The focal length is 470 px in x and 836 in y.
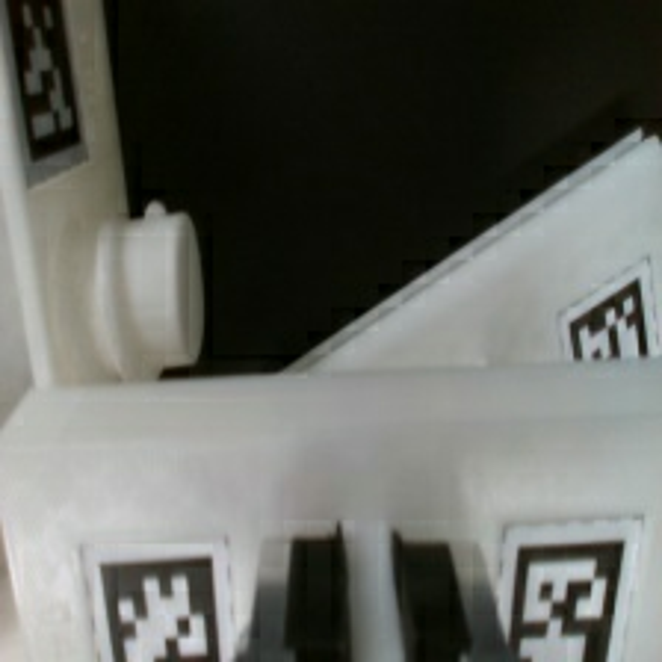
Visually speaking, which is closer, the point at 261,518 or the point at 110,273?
the point at 261,518

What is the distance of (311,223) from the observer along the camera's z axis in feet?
0.445

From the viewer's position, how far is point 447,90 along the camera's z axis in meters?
0.129

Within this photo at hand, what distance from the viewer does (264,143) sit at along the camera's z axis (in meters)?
0.131

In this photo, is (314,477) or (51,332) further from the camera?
(51,332)

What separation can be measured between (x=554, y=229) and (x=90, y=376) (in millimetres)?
115

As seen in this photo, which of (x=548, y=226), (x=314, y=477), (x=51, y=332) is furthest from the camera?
(x=548, y=226)

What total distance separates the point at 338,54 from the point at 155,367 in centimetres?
6.6

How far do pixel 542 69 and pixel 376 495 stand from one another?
3.66 inches

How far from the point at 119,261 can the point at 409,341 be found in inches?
2.89

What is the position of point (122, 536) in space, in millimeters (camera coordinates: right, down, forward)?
(-33, 18, 73)

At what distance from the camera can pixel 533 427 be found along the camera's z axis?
0.070 meters

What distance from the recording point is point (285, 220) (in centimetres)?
13.5

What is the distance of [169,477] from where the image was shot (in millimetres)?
71

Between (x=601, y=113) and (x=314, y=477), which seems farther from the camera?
(x=601, y=113)

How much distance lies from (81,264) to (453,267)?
91mm

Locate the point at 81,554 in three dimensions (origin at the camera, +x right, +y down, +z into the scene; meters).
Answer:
(-0.040, 0.020, 0.073)

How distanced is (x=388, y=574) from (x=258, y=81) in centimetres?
8.8

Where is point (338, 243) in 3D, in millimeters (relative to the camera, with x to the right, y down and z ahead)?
(1, -14, 137)

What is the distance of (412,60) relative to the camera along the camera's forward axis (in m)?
0.128

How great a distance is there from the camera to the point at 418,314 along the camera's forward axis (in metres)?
0.129

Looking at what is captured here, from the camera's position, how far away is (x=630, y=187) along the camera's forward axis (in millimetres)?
121

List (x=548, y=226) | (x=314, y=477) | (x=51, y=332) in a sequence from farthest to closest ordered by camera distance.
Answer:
(x=548, y=226) > (x=51, y=332) > (x=314, y=477)
